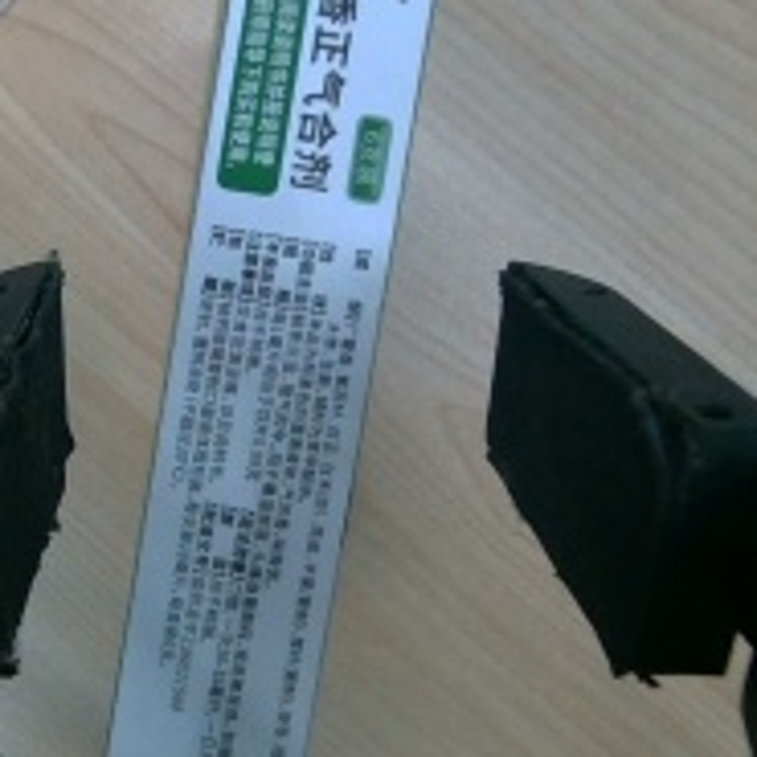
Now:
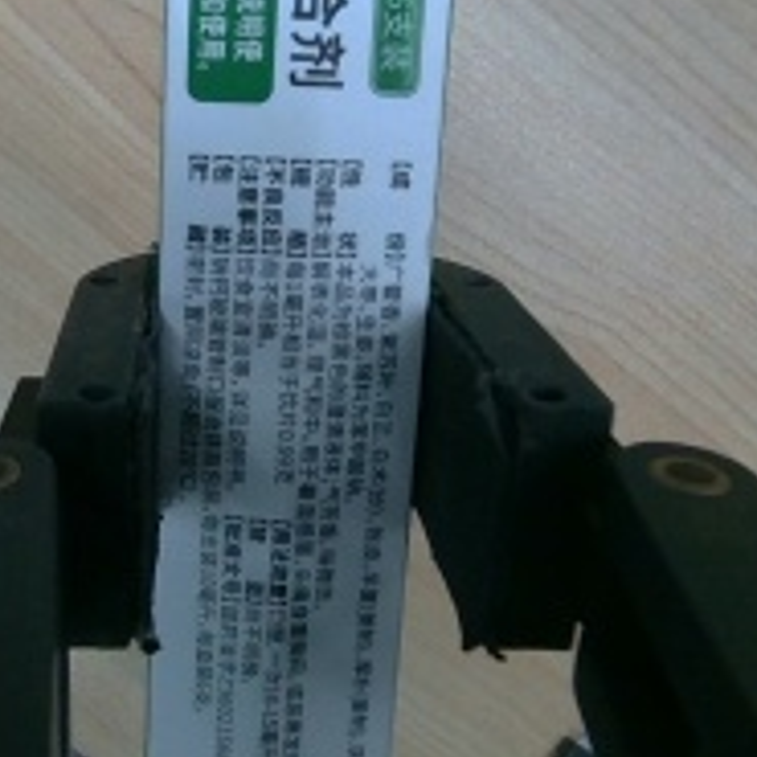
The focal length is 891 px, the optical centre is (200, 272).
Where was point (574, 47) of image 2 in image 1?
[520, 186]
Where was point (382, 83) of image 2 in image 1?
[355, 193]
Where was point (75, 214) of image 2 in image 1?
[90, 318]
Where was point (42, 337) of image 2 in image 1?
hidden
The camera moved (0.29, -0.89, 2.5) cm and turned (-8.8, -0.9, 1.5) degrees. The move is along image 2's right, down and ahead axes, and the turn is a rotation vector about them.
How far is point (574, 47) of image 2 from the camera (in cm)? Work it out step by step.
In image 1: (520, 186)
Lens distortion: small
Without the rotation = (520, 186) rotated by (8.8, 0.9, -1.5) degrees = (541, 35)
Parallax in x = 541 - 574 = -33 px
Pixels from centre = 541 - 200 = 341 px
Depth = (focal length * move right - pixels from centre * move ahead) / parallax = (891 * 0.29 - 341 * 2.5) / (-33) = (258.39 - 852.5) / (-33) = -594.11 / (-33) = 18.0 cm
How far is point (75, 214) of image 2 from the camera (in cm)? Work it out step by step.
In image 1: (90, 318)
Lens distortion: small
Without the rotation = (90, 318) rotated by (8.8, 0.9, -1.5) degrees = (103, 184)
Parallax in y = 184 - 214 = -30 px
Pixels from centre = 184 - 272 = -88 px
Depth = (focal length * move down - pixels from centre * move ahead) / parallax = (891 * (-0.89) - (-88) * 2.5) / (-30) = (-792.99 - (-220)) / (-30) = -572.99 / (-30) = 19.1 cm
